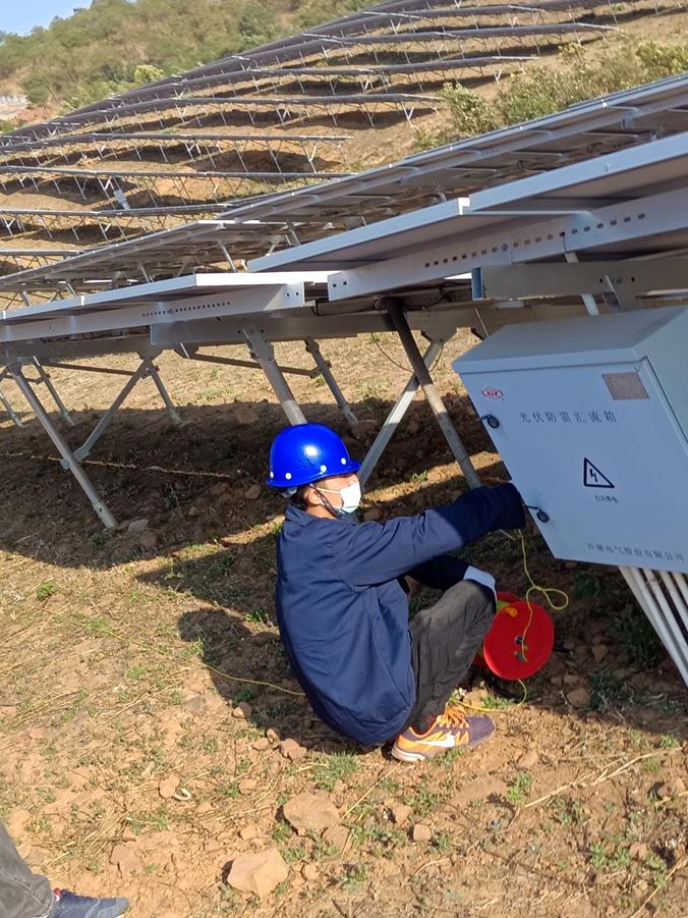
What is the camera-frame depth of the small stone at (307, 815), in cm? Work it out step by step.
Edge pixels: (282, 813), (339, 813)
Actual size across the line of sight ≈ 21.9 cm
Size in the image = 339 - 282 = 57 px
Focal length ≈ 1100 px
Distance = focal length × actual size / size in the image = 1100 × 21.9 / 57 = 422.6 cm
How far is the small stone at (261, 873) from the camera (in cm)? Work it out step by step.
Edge pixels: (226, 873), (289, 873)
Actual size across the line of sight ≈ 22.9 cm
Size in the image = 289 - 226 = 63 px
Distance = focal length × actual size / size in the image = 1100 × 22.9 / 63 = 399.8 cm
